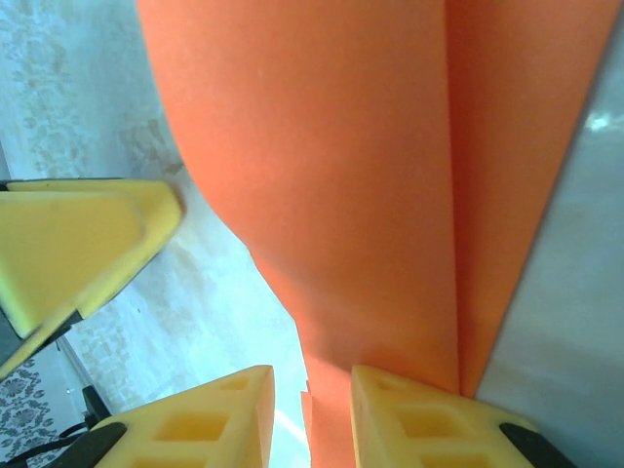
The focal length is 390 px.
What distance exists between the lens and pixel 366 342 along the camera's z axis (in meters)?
0.09

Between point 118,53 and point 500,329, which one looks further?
point 118,53

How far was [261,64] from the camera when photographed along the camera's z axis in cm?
8.2

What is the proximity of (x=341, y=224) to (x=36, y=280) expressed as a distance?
7.3 centimetres

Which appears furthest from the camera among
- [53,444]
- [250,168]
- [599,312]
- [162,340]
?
[53,444]

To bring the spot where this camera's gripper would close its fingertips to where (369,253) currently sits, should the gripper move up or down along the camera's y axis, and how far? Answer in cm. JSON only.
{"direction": "up", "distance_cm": 3.2}

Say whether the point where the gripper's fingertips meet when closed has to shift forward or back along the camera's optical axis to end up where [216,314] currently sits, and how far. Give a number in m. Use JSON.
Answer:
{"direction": "forward", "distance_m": 0.050}

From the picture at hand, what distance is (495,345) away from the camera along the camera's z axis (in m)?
0.07

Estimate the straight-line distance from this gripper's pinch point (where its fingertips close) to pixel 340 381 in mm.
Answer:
7

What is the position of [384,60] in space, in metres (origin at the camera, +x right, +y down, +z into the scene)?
(0.012, -0.030, 0.065)

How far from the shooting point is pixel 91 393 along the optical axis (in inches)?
16.55

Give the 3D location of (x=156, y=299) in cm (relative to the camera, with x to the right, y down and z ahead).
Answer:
(-7.8, 3.1, 19.1)

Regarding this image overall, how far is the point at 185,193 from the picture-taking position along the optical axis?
0.14 meters

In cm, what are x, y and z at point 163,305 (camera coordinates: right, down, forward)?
(-7.2, 3.3, 18.5)

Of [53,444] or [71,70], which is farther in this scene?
[53,444]

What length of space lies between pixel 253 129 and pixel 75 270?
57mm

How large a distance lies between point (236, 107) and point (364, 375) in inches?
2.69

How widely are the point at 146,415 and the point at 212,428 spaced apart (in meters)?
0.01

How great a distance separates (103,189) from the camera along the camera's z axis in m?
0.12

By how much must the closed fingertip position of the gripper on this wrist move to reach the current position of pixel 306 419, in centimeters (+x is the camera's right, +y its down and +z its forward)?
(-0.2, 1.8, 1.9)

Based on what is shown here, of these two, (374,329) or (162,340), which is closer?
(374,329)

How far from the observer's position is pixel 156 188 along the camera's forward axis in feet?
0.43

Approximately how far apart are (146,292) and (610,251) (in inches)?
7.74

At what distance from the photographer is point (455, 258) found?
0.220 ft

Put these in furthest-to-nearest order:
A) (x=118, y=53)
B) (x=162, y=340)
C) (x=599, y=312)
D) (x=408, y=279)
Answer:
(x=162, y=340), (x=118, y=53), (x=408, y=279), (x=599, y=312)

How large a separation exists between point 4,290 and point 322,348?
75 mm

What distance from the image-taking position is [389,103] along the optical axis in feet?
0.22
